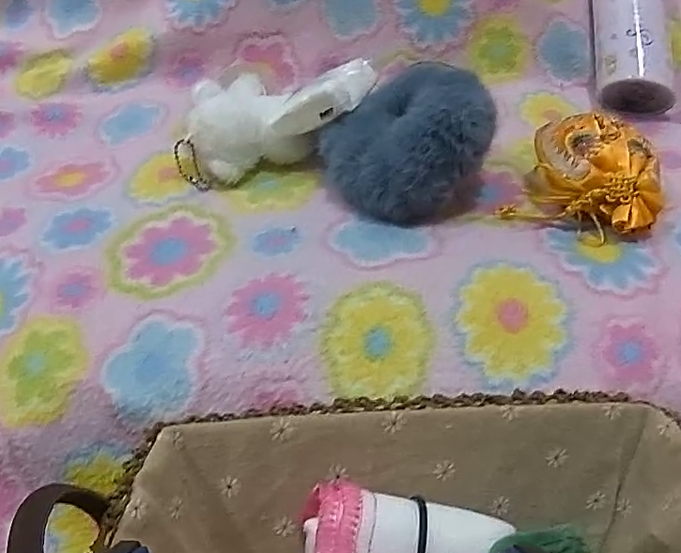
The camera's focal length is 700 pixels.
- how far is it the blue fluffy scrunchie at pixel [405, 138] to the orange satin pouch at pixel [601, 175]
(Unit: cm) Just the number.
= 10.9
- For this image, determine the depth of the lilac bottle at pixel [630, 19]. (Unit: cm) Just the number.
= 48.5
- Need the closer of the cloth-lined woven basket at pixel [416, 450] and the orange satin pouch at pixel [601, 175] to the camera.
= cloth-lined woven basket
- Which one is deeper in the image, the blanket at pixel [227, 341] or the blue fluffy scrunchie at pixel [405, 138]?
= blue fluffy scrunchie
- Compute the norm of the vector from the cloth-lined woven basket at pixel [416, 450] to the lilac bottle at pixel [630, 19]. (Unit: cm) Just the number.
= 39.1
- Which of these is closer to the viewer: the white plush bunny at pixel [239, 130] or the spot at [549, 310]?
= spot at [549, 310]
